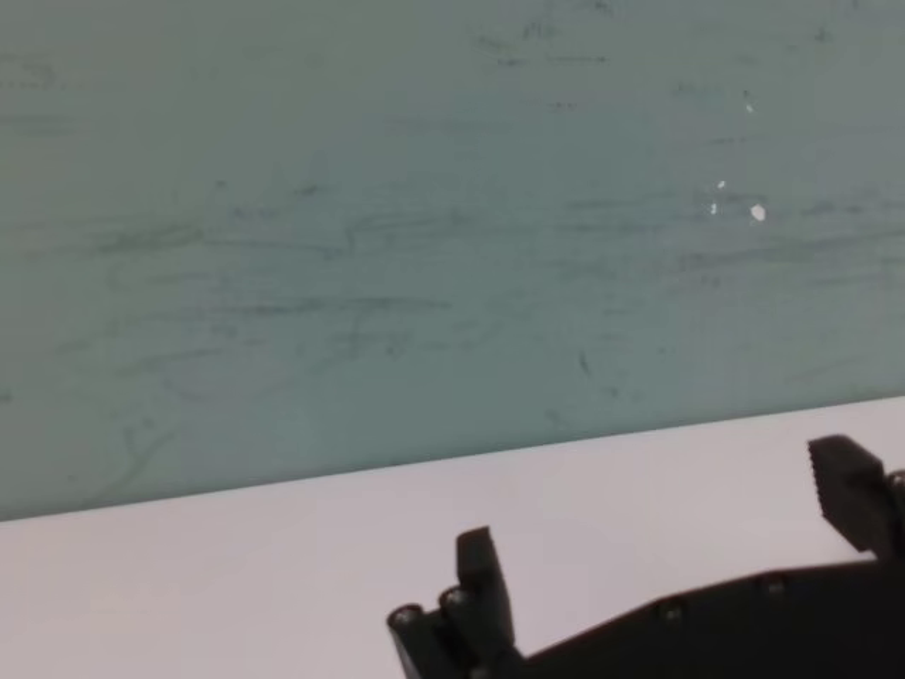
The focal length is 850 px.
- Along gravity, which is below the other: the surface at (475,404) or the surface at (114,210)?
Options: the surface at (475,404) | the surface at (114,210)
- the surface at (475,404)
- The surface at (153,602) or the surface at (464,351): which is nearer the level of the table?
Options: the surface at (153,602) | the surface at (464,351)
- the surface at (153,602)
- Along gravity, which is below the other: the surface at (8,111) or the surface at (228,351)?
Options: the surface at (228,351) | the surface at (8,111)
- the surface at (228,351)
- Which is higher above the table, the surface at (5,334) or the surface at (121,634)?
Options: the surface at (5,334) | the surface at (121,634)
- the surface at (5,334)
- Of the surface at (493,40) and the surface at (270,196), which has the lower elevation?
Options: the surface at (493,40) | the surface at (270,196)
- the surface at (270,196)
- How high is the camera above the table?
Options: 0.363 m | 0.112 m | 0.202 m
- 0.202 m
